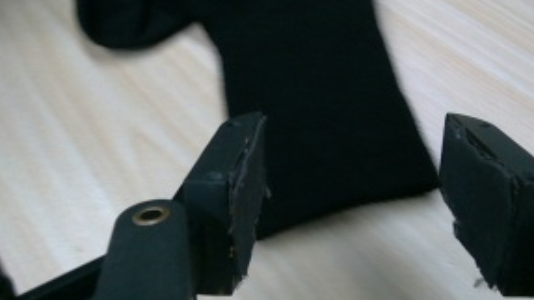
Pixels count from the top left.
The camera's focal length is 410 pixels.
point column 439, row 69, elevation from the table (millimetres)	0
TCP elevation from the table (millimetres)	44
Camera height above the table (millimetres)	145
